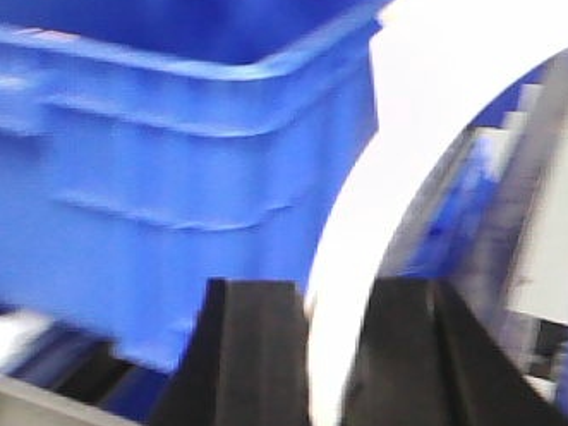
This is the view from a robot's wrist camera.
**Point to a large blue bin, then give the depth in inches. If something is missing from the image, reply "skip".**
<86, 88>, 14.9 inches

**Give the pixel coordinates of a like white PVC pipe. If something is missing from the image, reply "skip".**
<371, 193>

